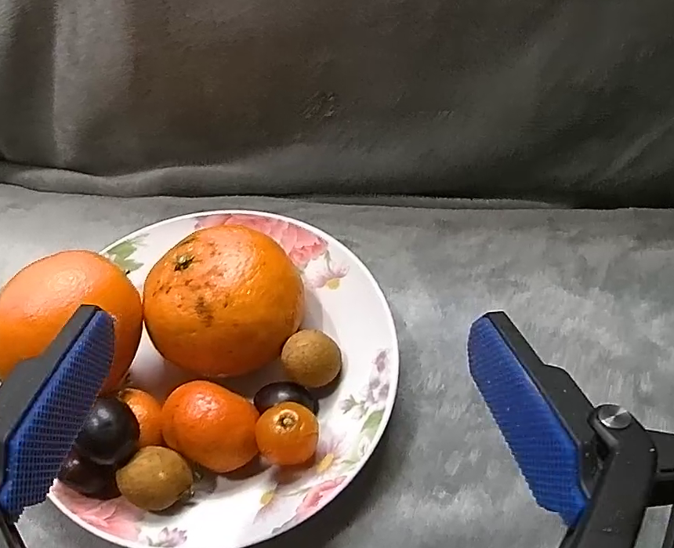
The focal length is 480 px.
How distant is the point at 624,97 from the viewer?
0.219 meters

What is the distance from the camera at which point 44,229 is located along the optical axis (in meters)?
0.304

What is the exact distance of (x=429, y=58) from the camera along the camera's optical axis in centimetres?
22.8

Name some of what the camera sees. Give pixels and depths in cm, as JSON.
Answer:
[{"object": "grey blanket", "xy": [324, 25], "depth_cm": 22.0}, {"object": "mandarin", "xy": [211, 425], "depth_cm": 17.1}, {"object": "flowered white plate", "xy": [383, 370], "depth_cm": 19.4}, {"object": "kumquat", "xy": [287, 434], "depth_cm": 16.8}]

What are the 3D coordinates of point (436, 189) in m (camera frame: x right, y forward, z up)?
(0.062, 0.291, 0.051)

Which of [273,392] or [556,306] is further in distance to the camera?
[556,306]

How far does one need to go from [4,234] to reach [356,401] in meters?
0.290

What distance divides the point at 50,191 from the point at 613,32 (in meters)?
0.402

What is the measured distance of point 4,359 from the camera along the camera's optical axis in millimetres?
160

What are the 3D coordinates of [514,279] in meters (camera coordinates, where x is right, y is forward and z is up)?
(0.095, 0.247, -0.006)

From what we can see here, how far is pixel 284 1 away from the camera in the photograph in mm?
210

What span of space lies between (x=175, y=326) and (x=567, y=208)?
0.781 feet

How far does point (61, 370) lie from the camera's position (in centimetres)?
8.6

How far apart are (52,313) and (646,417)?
260 millimetres

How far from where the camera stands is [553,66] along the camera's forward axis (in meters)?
0.216

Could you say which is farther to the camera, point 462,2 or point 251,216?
point 251,216

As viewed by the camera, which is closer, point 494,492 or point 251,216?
point 494,492

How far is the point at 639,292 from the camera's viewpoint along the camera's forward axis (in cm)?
22.9
